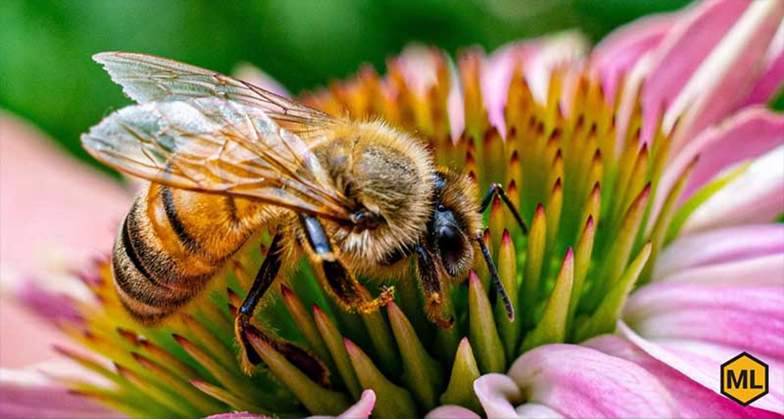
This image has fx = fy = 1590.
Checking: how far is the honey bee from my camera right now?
about 2.0 in
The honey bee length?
about 0.6 in
